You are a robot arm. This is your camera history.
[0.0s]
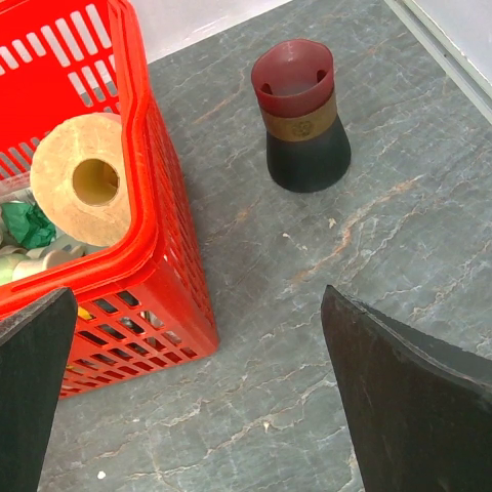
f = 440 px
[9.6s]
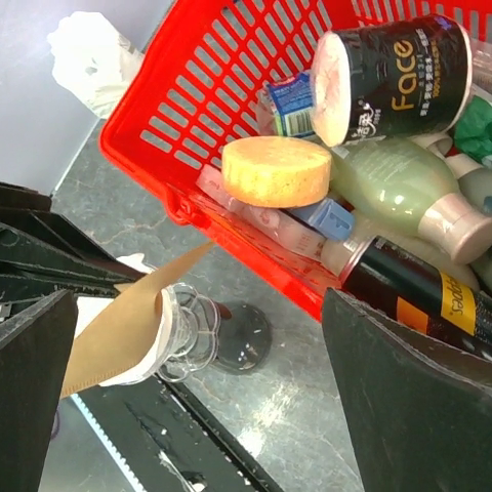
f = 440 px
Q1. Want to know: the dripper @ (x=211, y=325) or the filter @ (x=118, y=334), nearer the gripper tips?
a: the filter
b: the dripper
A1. a

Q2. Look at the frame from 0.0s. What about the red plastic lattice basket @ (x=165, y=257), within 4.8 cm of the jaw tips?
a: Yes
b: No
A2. b

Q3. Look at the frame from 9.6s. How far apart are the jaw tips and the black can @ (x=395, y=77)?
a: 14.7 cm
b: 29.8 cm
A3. b

